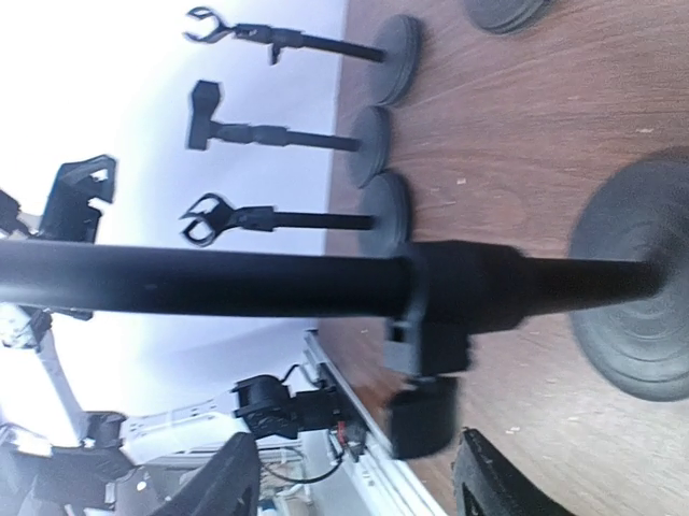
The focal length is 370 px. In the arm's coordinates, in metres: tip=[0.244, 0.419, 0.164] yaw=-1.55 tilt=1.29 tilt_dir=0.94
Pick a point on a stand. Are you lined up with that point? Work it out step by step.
Stand: at (367, 145)
Going straight down, the gripper lands at: (617, 383)
Error right in the picture ~ -0.263 m
Error up in the picture ~ 0.251 m
Picture right, in the arm's axes = (cos(yaw), sin(yaw)) = (cos(-1.55), sin(-1.55)) = (0.021, -1.000)
Picture up, in the arm's axes = (-sin(yaw), cos(yaw)) = (1.000, 0.021)
Move = error right * picture right + error up * picture up = -0.263 * (0.021, -1.000) + 0.251 * (1.000, 0.021) = (0.245, 0.268) m
Target = tip + move = (0.244, 0.419) + (0.245, 0.268) = (0.489, 0.687) m
Length of the move = sqrt(0.245**2 + 0.268**2) = 0.363 m
Lined up (within 0.02 m)? 0.363 >= 0.02, so no
